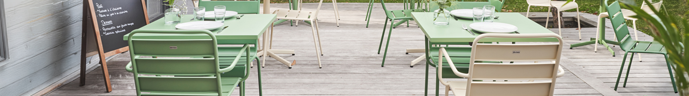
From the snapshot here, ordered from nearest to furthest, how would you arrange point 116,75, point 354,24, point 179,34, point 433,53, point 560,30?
1. point 179,34
2. point 433,53
3. point 116,75
4. point 560,30
5. point 354,24

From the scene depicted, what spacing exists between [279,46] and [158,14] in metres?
1.28

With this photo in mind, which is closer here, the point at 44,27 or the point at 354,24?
the point at 44,27

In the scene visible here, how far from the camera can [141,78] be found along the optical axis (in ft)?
5.74

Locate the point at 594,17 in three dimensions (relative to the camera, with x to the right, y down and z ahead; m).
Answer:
(3.11, -0.37, 5.74)

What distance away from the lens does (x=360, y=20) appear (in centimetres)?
569

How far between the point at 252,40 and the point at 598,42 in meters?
3.28

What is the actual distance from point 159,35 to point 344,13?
4.46m

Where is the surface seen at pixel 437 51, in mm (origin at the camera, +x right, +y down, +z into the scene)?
(511, 20, 2549)

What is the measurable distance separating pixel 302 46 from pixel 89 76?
1672 millimetres

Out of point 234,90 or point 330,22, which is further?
point 330,22

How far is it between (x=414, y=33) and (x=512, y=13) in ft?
6.05

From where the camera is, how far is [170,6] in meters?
2.60

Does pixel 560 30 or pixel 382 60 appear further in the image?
pixel 560 30

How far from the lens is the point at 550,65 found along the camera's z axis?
1.61 m

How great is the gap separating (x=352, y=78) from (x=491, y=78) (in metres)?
1.40

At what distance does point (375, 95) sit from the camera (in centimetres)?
259

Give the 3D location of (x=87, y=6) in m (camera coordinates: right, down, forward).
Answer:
(-1.42, -0.23, 2.55)

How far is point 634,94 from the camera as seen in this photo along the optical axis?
2615 mm

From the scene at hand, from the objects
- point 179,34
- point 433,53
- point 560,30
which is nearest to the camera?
point 179,34

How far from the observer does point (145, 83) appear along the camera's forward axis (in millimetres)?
1764

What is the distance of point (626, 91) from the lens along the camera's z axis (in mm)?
2682

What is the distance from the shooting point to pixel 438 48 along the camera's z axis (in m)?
2.71
